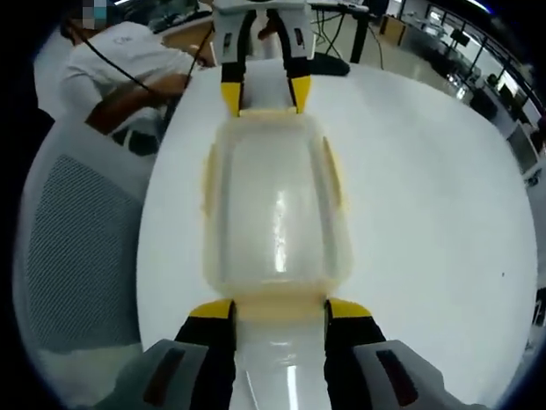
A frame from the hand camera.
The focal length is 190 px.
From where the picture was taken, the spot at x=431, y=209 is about 17 centimetres away.
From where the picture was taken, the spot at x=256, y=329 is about 13 centimetres away.
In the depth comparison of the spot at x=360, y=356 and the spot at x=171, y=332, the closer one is the spot at x=360, y=356.
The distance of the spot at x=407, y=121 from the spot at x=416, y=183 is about 13 centimetres.
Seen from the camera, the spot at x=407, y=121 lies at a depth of 23 centimetres.
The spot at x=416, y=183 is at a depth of 19 centimetres.
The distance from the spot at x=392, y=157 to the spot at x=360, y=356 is 23 centimetres.
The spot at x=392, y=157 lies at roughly 20 centimetres from the camera.
